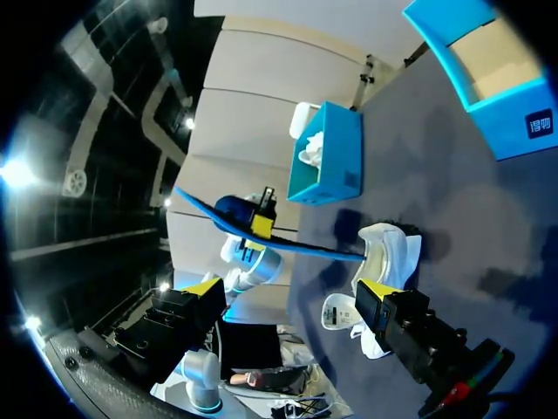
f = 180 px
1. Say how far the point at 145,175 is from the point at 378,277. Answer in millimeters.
5693
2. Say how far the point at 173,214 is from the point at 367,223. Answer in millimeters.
1747
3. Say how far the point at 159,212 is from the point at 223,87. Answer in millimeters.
4904
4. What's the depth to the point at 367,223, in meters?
0.475
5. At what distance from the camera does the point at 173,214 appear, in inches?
61.0
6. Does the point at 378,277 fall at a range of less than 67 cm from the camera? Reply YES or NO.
YES
